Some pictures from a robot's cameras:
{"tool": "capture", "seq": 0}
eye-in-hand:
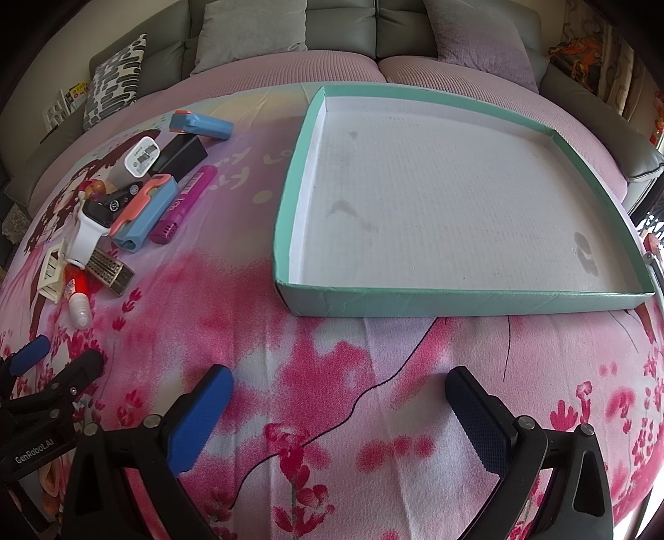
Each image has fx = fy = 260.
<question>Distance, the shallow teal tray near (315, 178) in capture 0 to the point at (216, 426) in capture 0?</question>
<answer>0.16 m.</answer>
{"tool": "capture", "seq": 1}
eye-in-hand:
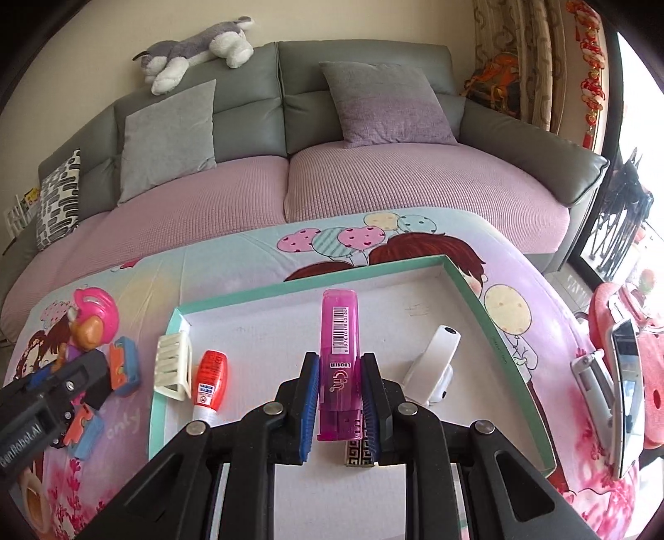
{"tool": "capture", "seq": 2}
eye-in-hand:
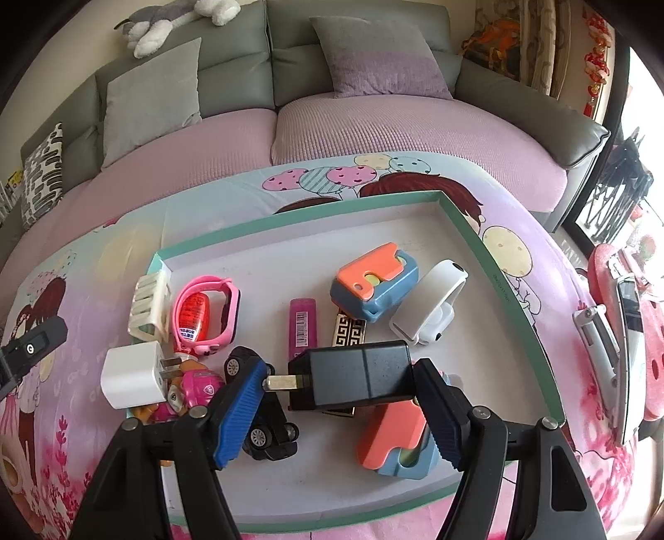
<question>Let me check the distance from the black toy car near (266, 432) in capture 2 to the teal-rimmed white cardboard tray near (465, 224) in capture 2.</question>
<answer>0.22 m.</answer>
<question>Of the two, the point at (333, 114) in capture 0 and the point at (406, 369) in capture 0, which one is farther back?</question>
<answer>The point at (333, 114) in capture 0.</answer>
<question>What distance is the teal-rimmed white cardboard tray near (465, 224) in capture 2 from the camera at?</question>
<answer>0.20 m.</answer>
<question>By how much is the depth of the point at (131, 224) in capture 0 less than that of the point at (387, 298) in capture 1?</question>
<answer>0.11 m.</answer>
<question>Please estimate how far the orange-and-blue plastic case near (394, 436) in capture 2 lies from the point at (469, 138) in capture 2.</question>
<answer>0.56 m.</answer>
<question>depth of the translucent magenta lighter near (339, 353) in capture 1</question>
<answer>0.12 m.</answer>
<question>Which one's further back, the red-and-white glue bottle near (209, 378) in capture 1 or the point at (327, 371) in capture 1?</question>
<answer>The red-and-white glue bottle near (209, 378) in capture 1.</answer>
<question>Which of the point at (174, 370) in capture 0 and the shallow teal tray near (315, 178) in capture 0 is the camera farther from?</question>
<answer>The shallow teal tray near (315, 178) in capture 0.</answer>
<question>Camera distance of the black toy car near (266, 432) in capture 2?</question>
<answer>0.11 m.</answer>
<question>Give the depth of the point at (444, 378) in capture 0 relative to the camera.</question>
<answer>0.10 m.</answer>
